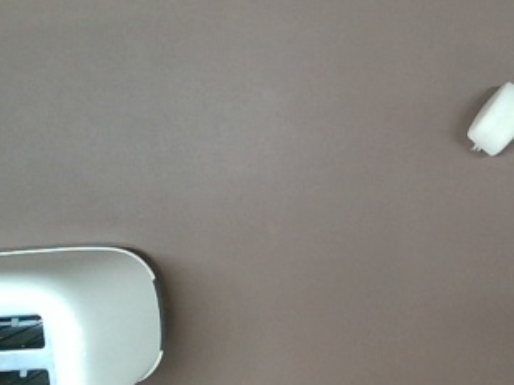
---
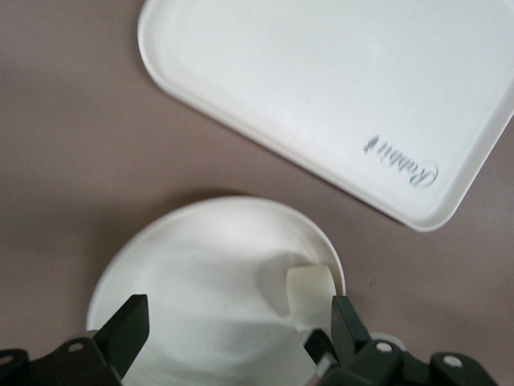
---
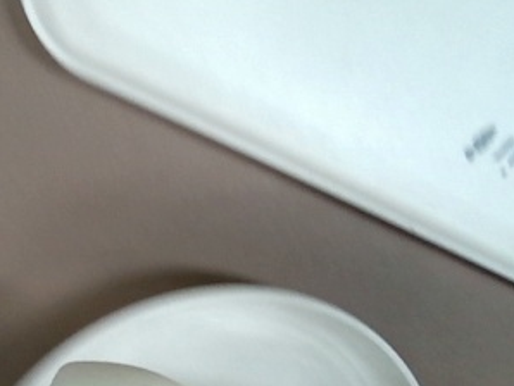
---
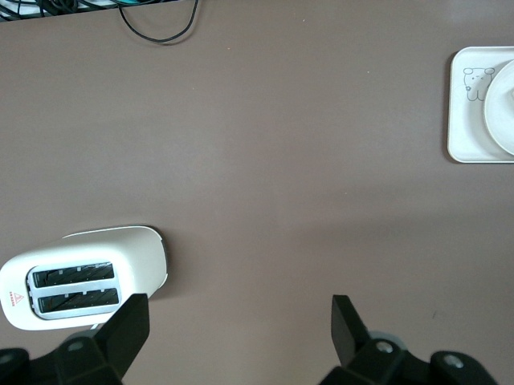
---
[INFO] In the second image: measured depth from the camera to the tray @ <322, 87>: 0.235 meters
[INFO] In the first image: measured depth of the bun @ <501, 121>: 0.541 meters
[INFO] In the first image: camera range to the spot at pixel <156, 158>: 0.643 meters
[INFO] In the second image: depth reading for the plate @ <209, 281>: 0.248 meters
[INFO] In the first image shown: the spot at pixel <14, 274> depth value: 0.525 meters
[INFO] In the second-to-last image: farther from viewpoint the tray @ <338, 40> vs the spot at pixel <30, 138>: the tray @ <338, 40>
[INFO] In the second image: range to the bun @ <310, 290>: 0.252 meters
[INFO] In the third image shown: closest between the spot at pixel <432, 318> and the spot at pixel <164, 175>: the spot at pixel <164, 175>
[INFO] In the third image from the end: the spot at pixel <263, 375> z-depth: 0.281 meters
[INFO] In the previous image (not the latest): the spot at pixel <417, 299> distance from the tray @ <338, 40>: 0.114 meters
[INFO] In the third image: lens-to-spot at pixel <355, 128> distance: 0.270 meters
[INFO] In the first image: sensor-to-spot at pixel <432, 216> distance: 0.589 meters
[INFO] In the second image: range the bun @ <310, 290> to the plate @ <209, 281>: 0.082 meters
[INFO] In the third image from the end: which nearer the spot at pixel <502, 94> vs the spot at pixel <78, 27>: the spot at pixel <78, 27>
